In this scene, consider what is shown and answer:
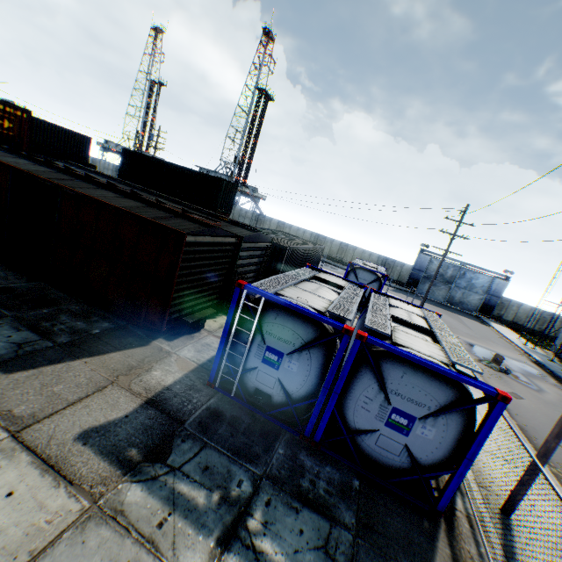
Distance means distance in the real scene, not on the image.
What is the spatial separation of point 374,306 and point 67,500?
8.31 meters

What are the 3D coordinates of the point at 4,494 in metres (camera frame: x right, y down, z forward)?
(-3.93, 3.04, 4.00)

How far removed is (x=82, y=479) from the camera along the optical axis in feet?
14.8

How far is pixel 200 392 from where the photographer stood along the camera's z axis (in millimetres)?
7195

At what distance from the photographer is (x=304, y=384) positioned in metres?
6.70

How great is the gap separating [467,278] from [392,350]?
4036cm

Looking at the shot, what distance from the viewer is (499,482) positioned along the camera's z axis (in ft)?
24.7

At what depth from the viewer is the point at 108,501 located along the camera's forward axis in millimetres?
4312

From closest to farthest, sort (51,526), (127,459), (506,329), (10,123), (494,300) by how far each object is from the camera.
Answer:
(51,526), (127,459), (10,123), (506,329), (494,300)

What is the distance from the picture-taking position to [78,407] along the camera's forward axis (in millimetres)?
5707

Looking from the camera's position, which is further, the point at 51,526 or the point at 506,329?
the point at 506,329

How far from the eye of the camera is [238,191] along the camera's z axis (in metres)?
54.9

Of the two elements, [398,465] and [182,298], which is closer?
[398,465]

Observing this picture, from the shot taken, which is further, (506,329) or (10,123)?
(506,329)

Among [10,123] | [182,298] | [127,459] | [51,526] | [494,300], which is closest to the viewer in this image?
[51,526]

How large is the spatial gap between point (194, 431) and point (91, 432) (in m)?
1.90

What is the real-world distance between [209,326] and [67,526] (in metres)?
7.12

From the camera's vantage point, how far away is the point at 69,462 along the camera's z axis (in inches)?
184

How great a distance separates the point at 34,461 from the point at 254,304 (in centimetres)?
475

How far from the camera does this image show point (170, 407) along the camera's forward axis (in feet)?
21.2

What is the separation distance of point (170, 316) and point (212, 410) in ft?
11.1

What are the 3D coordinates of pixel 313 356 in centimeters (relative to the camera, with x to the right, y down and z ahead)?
(77, 177, 655)

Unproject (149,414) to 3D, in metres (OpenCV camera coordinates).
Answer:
(-2.83, 2.89, 6.07)
